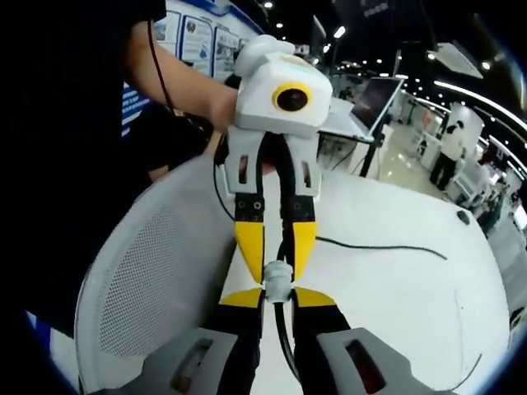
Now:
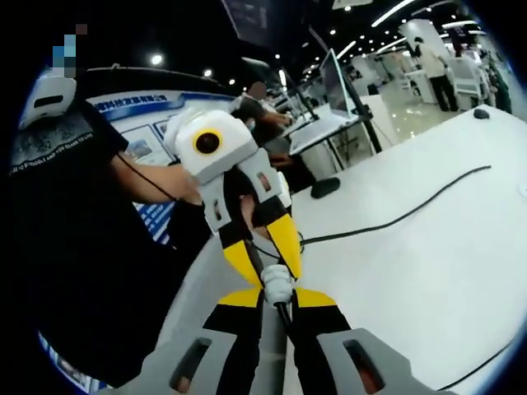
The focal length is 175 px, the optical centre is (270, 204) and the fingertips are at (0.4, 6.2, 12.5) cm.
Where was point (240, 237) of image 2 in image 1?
[257, 215]
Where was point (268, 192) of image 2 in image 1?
[307, 188]
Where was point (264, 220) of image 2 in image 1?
[292, 214]
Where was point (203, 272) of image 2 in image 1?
[155, 208]
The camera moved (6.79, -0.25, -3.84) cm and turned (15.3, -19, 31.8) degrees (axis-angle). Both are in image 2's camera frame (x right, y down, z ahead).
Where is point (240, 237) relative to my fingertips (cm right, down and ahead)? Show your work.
Match in image 1: (257, 215)
Lens distortion: small
Without the rotation = (257, 215) rotated by (-15.3, 19, -31.8) degrees = (337, 252)
Disparity in x = 337 − 240 = 97 px
Pixels from centre = 337 − 270 = 67 px
Depth = (focal length × move right − pixels from centre × move ahead) / disparity = (175 × 6.79 − 67 × (-3.84)) / 97 = (1188.25 − (-257.28)) / 97 = 1445.53 / 97 = 14.9 cm
Right of the camera ≈ -2.7 cm
Down from the camera ≈ 2.9 cm
Offset = (right, down, depth) − fingertips = (-2.7, 2.9, 14.9) − (0.4, 6.2, 12.5) = (-3.1, -3.3, 2.4) cm
Between the fingers? no
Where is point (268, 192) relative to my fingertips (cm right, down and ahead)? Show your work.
Match in image 1: (307, 188)
Lens distortion: small
Without the rotation = (307, 188) rotated by (-15.3, 19, -31.8) degrees = (368, 197)
Disparity in x = 368 − 268 = 100 px
Pixels from centre = 368 − 270 = 98 px
Depth = (focal length × move right − pixels from centre × move ahead) / disparity = (175 × 6.79 − 98 × (-3.84)) / 100 = (1188.25 − (-376.32)) / 100 = 1564.57 / 100 = 15.6 cm
Right of the camera = (x − centre x) × depth / focal length = (268 − 270) × 15.6 / 175 = -0.2 cm
Down from the camera = (y − centre y) × depth / focal length = (192 − 204) × 15.6 / 175 = -1.1 cm
Offset = (right, down, depth) − fingertips = (-0.2, -1.1, 15.6) − (0.4, 6.2, 12.5) = (-0.6, -7.3, 3.1) cm
Between the fingers? no
